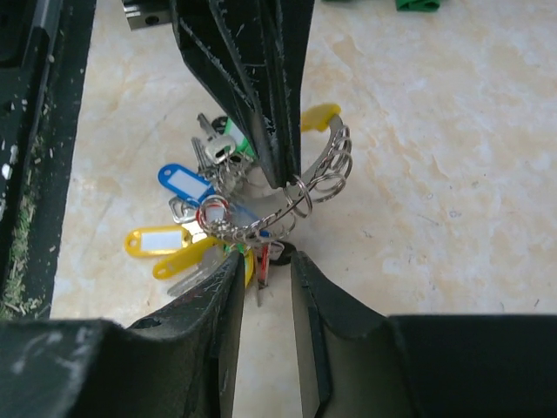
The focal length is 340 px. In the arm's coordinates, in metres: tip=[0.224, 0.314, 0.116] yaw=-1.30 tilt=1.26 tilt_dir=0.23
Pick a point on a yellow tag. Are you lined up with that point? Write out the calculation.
Yellow tag: at (151, 241)
Where the gripper would land if it went straight down: (252, 294)
Gap right in the image ≈ -0.076 m
Gap up in the image ≈ 0.037 m
Image right, in the arm's axes = (cos(yaw), sin(yaw)) = (cos(-1.30), sin(-1.30)) = (0.267, -0.964)
Image up, in the arm's axes = (-sin(yaw), cos(yaw)) = (0.964, 0.267)
Move = gap right × image right + gap up × image up = -0.076 × (0.267, -0.964) + 0.037 × (0.964, 0.267) = (0.015, 0.083) m
Goal = tip + move = (0.224, 0.314) + (0.015, 0.083) = (0.239, 0.397) m
Distance to move = √(0.015² + 0.083²) = 0.084 m
Lined up (within 0.02 m)? 0.084 ≥ 0.02, so no
